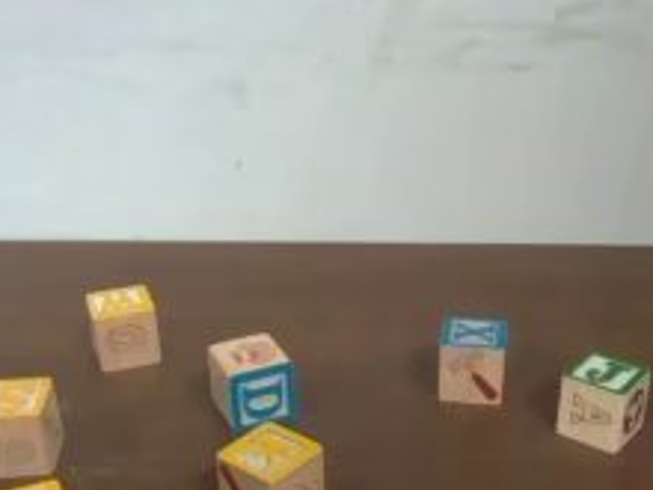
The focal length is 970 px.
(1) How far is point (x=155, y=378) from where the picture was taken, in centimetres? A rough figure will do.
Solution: Approx. 48 centimetres
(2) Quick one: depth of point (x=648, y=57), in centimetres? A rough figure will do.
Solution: Approx. 57 centimetres
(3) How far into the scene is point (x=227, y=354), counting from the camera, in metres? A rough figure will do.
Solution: Approx. 0.44 metres
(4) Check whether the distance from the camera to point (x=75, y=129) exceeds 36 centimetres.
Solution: Yes
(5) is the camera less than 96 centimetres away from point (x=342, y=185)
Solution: Yes
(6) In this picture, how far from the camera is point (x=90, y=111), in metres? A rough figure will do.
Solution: Approx. 0.61 metres
